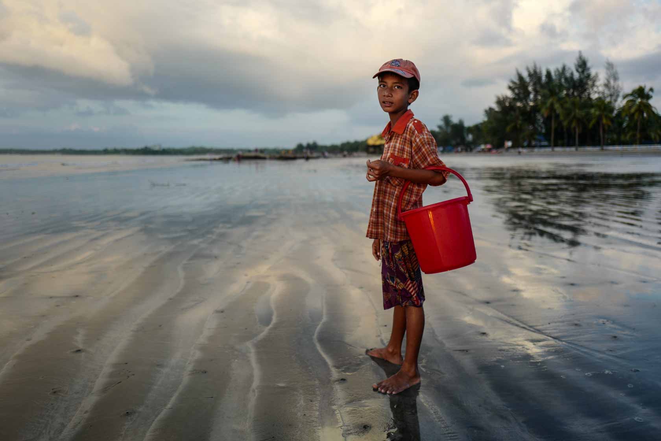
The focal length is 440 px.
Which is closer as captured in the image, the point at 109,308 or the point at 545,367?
the point at 545,367

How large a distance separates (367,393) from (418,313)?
0.50 m

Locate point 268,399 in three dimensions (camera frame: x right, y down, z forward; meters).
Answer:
(-0.30, 0.88, 2.19)

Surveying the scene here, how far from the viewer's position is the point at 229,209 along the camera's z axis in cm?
866

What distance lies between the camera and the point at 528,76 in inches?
2933

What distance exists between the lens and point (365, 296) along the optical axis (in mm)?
3738

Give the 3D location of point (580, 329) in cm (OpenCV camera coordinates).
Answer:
(168, 73, 298)

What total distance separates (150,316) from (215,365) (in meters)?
0.97

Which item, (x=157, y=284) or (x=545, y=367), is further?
(x=157, y=284)

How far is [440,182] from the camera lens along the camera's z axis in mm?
2316

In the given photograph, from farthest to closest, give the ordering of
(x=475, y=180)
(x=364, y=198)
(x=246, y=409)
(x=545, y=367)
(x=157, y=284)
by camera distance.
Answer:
1. (x=475, y=180)
2. (x=364, y=198)
3. (x=157, y=284)
4. (x=545, y=367)
5. (x=246, y=409)

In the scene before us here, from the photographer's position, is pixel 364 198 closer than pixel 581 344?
No

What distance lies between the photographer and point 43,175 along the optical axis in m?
20.2

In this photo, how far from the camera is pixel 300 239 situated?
5.89 meters

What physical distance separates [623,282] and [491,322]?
5.41 feet

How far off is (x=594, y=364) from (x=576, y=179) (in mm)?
14387

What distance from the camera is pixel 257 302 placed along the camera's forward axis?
358 cm

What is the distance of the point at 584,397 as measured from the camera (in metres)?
2.17

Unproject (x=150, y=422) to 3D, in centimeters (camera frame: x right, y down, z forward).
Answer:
(-81, 91, 199)

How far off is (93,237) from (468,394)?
17.6 ft

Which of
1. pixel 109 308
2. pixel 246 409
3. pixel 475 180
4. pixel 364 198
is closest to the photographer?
pixel 246 409

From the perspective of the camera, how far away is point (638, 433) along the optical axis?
1.87m

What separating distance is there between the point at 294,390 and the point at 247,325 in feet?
3.12
